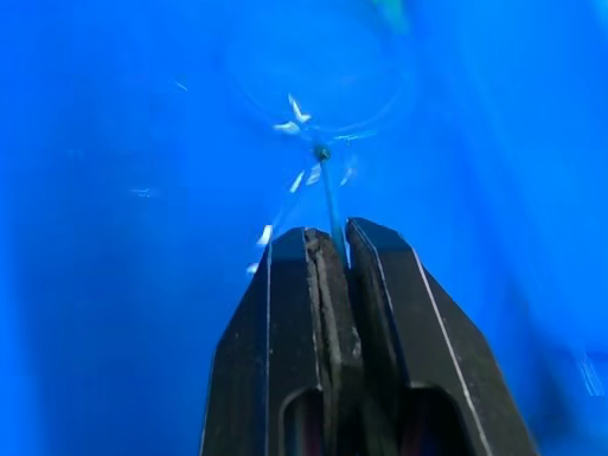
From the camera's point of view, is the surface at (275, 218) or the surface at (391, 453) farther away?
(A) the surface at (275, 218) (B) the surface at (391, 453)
A

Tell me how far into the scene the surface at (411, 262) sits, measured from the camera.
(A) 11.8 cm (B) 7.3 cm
B

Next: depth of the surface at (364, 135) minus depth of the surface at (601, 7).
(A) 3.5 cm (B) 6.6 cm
A

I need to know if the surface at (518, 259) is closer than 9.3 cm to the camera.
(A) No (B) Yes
A

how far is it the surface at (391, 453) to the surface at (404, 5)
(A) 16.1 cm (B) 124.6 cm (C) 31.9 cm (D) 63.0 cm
A

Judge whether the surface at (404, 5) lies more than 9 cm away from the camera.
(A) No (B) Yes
B

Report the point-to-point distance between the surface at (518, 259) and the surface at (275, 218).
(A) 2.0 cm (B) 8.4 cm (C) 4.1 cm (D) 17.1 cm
B

